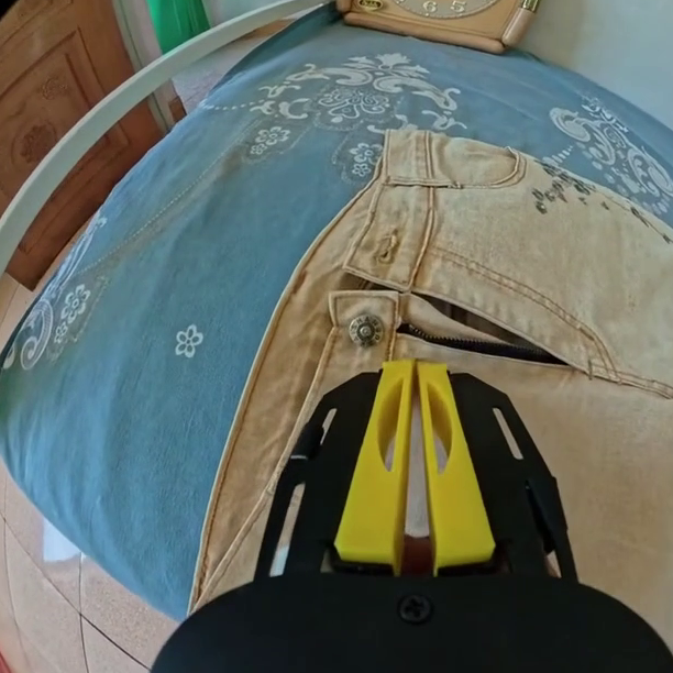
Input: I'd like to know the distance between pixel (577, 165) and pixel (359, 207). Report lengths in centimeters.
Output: ~30.1 cm
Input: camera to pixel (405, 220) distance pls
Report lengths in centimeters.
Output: ~21.1 cm
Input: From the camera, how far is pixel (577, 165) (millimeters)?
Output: ~275 mm
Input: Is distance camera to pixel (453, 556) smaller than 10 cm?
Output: yes
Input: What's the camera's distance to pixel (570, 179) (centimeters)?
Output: ~21.4 cm
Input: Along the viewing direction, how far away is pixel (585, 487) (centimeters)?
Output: ~13.4 cm
